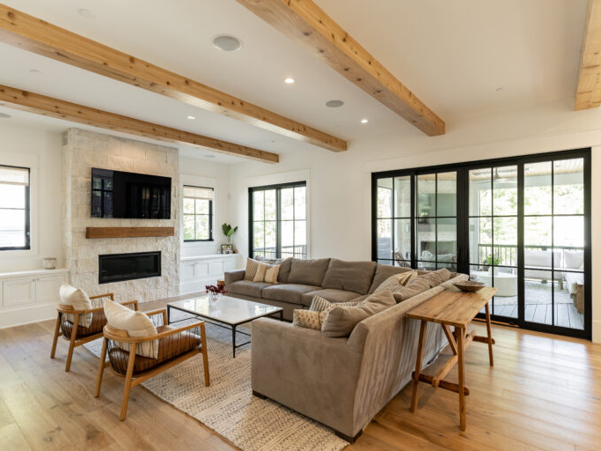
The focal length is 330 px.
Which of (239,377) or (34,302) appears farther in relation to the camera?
(34,302)

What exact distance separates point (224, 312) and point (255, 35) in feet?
9.12

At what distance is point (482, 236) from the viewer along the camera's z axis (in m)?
4.78

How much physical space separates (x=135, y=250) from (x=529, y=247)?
6.14 meters

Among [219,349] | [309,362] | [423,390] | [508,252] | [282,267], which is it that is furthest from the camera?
[282,267]

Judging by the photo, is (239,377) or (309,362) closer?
(309,362)

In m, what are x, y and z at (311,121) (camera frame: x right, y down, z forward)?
(0.15, -1.51, 4.80)

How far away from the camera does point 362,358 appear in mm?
2024

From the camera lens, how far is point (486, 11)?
240 centimetres

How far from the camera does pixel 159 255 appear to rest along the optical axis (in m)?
6.17

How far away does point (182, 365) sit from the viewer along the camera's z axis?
324 cm

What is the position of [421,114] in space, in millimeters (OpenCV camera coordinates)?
(1451, -1344, 4030)

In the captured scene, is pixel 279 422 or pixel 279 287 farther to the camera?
pixel 279 287

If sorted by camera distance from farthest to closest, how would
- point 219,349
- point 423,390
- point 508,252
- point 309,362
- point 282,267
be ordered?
point 282,267
point 508,252
point 219,349
point 423,390
point 309,362

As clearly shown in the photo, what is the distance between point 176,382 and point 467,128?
4823 mm

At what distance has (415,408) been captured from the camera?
2509 millimetres

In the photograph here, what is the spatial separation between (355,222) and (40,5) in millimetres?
4818

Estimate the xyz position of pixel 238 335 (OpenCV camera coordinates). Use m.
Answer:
(-0.77, 1.36, 4.07)

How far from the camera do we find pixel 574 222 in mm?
4166

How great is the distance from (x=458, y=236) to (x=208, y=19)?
426 cm

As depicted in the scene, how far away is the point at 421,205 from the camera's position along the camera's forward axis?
525 cm

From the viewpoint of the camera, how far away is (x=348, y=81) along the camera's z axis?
3.47 meters

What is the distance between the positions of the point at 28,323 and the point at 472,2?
20.5ft
